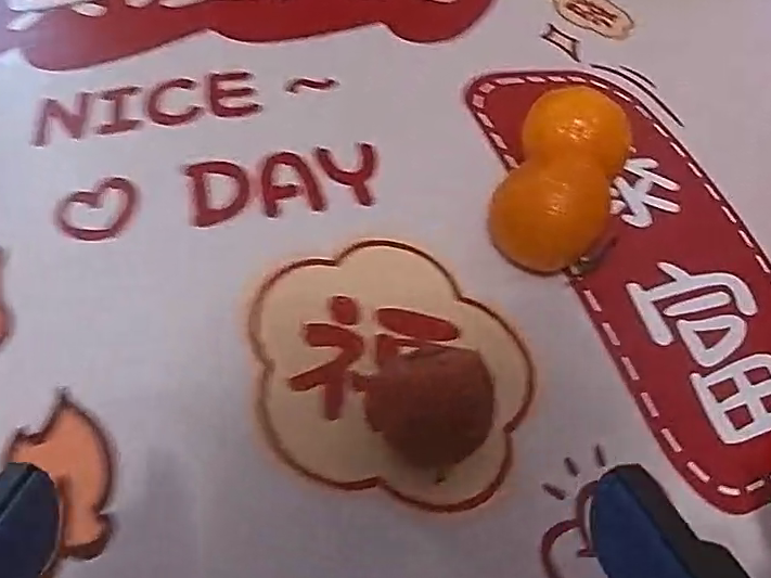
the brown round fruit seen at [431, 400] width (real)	0.03 metres
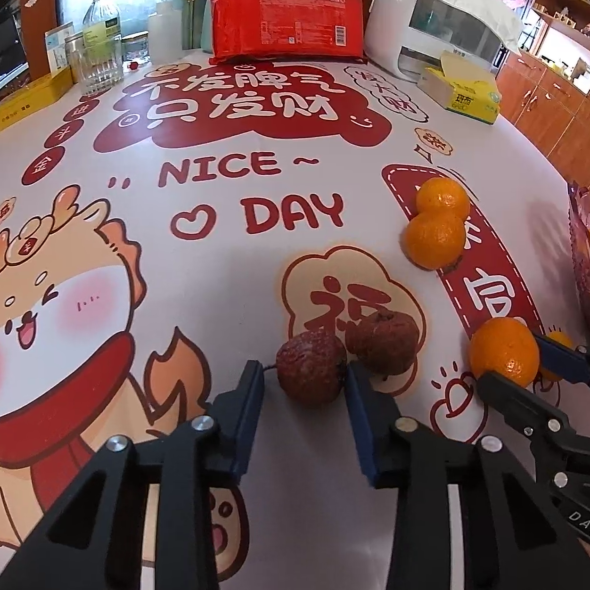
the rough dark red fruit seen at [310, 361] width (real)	0.03 metres
